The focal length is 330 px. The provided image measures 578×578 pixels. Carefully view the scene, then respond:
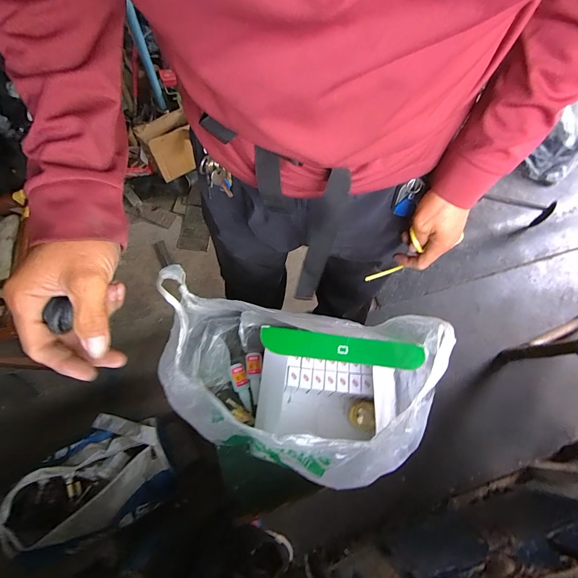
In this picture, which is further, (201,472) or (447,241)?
(201,472)

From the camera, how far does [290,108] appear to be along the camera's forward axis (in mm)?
235

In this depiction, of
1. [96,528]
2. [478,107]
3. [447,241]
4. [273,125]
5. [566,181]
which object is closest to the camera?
[273,125]

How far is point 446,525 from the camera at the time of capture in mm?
825

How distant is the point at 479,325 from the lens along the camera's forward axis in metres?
1.068

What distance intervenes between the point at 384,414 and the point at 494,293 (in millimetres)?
798

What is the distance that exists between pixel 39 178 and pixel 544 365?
1.240 metres

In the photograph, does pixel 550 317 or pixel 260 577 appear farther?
pixel 550 317

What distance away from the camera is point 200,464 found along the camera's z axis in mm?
853

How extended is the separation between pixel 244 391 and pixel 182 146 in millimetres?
918

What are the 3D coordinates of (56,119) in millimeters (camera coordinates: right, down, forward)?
(-177, -129, 252)

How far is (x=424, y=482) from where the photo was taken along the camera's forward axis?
940 mm

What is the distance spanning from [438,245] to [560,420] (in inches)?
34.42

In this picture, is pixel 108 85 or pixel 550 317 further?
pixel 550 317

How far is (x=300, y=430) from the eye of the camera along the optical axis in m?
0.652

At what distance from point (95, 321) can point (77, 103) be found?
0.171 metres

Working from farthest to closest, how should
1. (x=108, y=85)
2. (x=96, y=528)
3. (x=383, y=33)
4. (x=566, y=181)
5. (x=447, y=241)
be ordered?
1. (x=566, y=181)
2. (x=96, y=528)
3. (x=447, y=241)
4. (x=108, y=85)
5. (x=383, y=33)

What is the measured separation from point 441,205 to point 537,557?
55.0 cm

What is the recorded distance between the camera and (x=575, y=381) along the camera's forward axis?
96.6 cm

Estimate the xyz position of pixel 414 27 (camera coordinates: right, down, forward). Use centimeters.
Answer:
(6.9, -14.4, 18.2)

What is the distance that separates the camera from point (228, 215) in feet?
1.780

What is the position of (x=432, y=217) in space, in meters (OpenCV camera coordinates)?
(0.177, -0.089, 0.411)

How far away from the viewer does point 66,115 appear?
0.254m
